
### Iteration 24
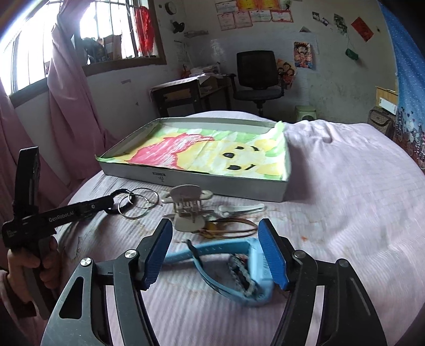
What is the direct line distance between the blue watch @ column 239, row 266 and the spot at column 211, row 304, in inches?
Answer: around 1.6 inches
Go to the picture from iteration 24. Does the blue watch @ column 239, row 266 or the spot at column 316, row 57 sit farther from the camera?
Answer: the spot at column 316, row 57
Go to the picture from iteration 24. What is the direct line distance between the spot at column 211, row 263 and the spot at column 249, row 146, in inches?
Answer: around 10.5 inches

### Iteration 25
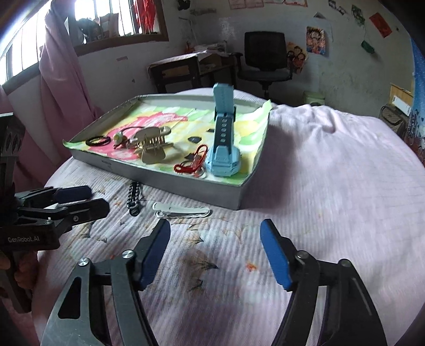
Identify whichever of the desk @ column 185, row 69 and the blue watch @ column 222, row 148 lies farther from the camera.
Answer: the desk
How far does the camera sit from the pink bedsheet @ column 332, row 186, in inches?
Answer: around 6.9 inches
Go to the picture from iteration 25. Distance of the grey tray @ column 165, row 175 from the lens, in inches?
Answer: around 6.2 inches
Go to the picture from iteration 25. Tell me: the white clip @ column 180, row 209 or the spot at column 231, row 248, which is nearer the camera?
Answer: the spot at column 231, row 248
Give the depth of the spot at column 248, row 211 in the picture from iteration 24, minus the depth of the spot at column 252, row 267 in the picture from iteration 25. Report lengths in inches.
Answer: 3.3 inches
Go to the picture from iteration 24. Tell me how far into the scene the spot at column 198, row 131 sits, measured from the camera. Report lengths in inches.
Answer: around 16.6 inches
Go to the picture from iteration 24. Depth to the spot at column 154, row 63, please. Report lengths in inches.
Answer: around 41.5 inches
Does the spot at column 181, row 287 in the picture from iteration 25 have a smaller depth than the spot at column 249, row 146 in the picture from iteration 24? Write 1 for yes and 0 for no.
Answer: 1
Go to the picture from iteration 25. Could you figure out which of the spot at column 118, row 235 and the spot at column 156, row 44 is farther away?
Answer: the spot at column 156, row 44
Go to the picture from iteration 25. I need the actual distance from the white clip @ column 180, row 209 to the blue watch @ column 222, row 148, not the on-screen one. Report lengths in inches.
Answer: around 3.1 inches
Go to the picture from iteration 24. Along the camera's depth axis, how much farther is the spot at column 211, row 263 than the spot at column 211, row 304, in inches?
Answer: around 1.4 inches
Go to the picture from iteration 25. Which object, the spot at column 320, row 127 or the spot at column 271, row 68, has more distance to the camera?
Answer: the spot at column 271, row 68
